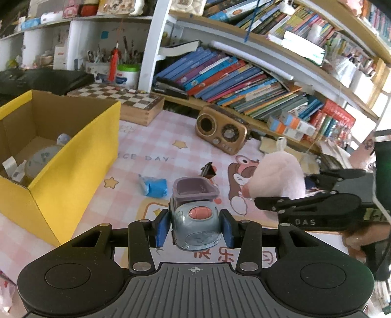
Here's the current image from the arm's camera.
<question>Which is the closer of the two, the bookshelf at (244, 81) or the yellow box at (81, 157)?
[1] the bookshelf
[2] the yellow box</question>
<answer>[2]</answer>
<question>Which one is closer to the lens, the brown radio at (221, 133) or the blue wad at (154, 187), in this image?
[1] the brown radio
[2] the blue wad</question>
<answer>[2]</answer>
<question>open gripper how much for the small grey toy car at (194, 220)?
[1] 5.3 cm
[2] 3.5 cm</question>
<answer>[2]</answer>
